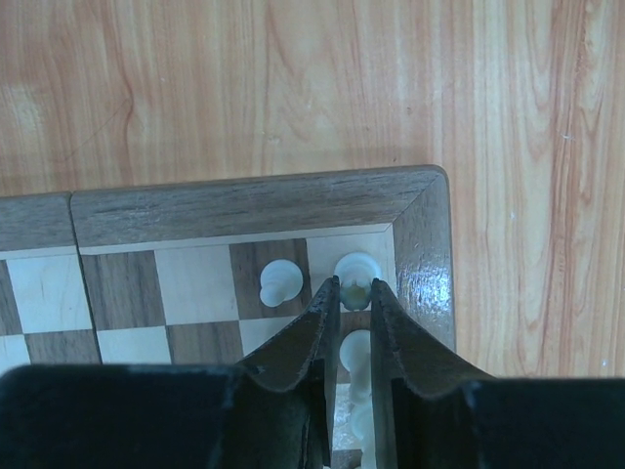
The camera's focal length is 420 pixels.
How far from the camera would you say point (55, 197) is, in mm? 171 mm
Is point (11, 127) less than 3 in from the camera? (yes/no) no
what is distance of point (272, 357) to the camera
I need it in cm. 8.2 cm
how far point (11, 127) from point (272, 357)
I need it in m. 0.179 m
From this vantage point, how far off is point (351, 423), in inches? 6.8 in
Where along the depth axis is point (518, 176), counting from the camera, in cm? 17.3 cm
